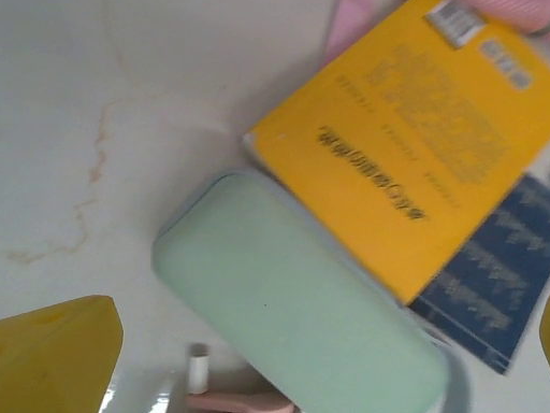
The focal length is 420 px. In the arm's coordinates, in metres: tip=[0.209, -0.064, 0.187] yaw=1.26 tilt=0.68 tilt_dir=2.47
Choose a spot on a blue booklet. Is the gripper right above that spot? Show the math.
Blue booklet: at (480, 300)
Where the gripper would land: (262, 270)
Error right in the picture ≈ 0.152 m
Error up in the picture ≈ -0.028 m
Picture right, in the arm's axes = (cos(yaw), sin(yaw)) = (cos(1.26), sin(1.26)) = (0.306, 0.952)
Picture up, in the arm's axes = (-sin(yaw), cos(yaw)) = (-0.952, 0.306)
Move = error right · picture right + error up · picture up = 0.152 · (0.306, 0.952) + (-0.028) · (-0.952, 0.306) = (0.073, 0.136) m
Goal = tip + move = (0.209, -0.064) + (0.073, 0.136) = (0.282, 0.072) m
Length of the move = √(0.073² + 0.136²) = 0.154 m
Lined up (within 0.02 m)? 0.154 ≥ 0.02, so no
